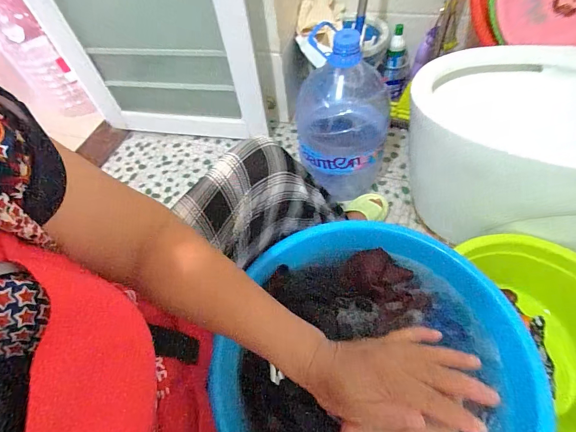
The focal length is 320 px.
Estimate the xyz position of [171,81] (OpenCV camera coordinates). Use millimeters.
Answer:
(-390, -452, 1086)

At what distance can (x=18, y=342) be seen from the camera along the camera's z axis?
0.554 ft

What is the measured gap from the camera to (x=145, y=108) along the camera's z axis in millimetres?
1188

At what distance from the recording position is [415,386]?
0.900 ft

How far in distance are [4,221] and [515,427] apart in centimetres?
56.5

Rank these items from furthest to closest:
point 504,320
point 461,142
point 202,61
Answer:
point 202,61 > point 461,142 > point 504,320

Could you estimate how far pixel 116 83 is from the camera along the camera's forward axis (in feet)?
3.73

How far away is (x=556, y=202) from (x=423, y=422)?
0.58 m

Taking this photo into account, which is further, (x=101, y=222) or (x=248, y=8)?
(x=248, y=8)

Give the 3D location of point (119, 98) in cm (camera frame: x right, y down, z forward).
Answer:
(-61.7, -43.2, 118.3)

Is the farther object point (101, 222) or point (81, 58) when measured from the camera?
point (81, 58)

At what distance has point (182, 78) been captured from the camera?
3.493ft

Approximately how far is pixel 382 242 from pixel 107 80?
3.653ft

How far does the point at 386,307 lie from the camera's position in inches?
20.56

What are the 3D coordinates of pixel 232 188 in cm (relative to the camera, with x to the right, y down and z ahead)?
(-8.4, -4.2, 49.0)

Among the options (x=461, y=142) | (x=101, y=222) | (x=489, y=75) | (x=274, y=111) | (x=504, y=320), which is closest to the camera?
(x=101, y=222)

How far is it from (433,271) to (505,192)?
11.55 inches

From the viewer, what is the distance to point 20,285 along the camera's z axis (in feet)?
0.54

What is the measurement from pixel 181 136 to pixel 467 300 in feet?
3.69

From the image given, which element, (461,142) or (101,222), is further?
(461,142)

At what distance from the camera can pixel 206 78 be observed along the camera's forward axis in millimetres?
1040

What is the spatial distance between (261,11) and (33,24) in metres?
0.83

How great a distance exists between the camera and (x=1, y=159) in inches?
6.90
